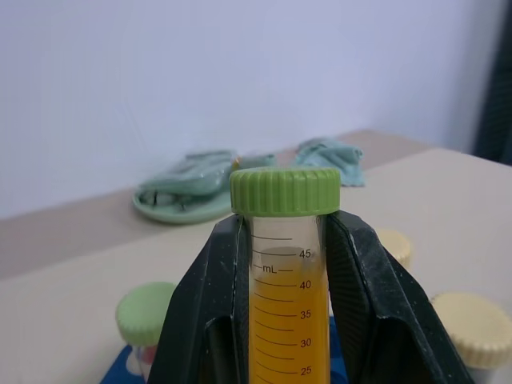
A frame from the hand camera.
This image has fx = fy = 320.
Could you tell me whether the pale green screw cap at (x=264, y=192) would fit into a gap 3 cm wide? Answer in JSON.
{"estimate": true}

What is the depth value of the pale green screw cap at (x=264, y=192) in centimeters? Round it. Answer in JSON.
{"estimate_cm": 9}

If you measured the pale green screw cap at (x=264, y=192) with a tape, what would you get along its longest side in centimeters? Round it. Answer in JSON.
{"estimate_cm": 3}

